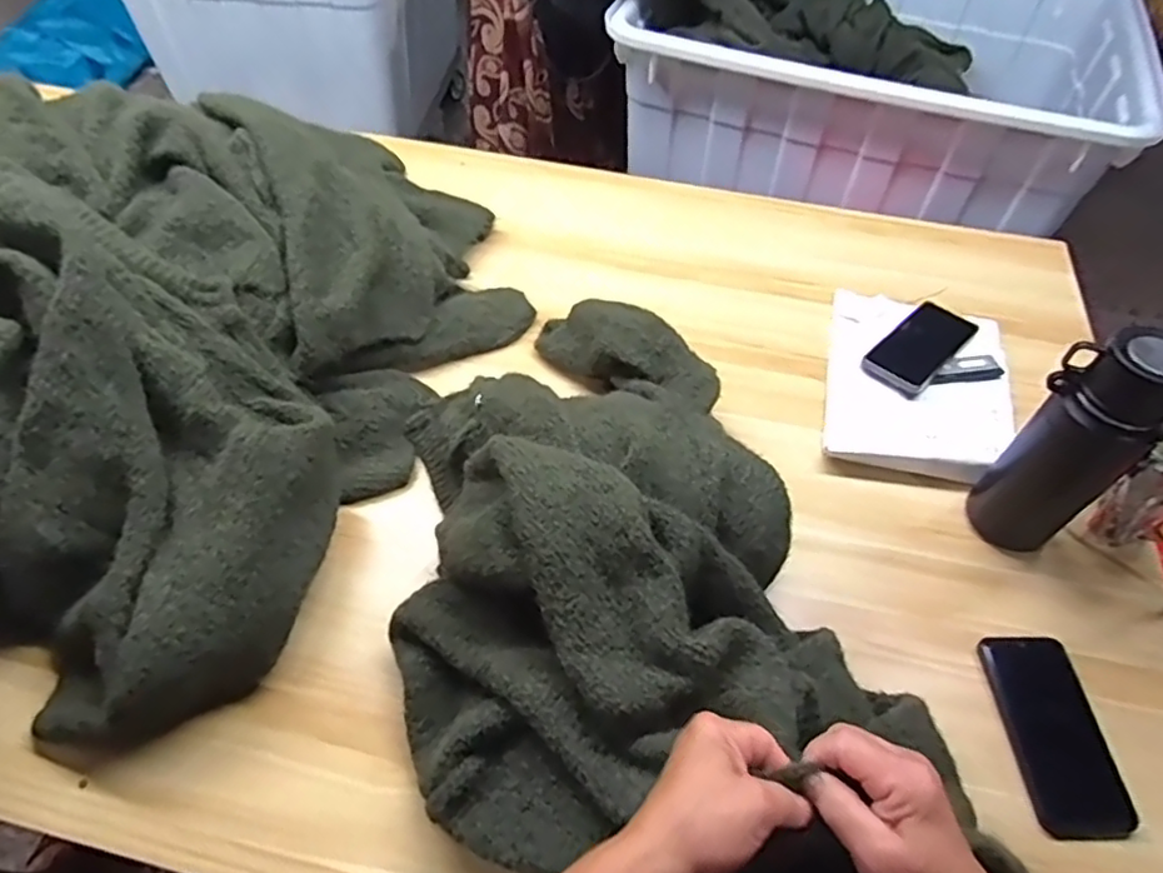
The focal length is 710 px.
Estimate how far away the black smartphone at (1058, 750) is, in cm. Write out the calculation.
Opposite edges: (1014, 637), (1097, 840)
Real span parallel to the image plane: about 18.9 cm
Span in the image = sqrt((1097 - 1014)^2 + (840 - 637)^2) = 219 px
Depth = focal length * real span / span in the image = 710 * 18.9 / 219 = 61.3 cm
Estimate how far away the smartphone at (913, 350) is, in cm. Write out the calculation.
Opposite edges: (951, 312), (884, 384)
Real span parallel to the image plane: about 12.1 cm
Span in the image = sqrt((951 - 884)^2 + (384 - 312)^2) = 98 px
Depth = focal length * real span / span in the image = 710 * 12.1 / 98 = 87.7 cm
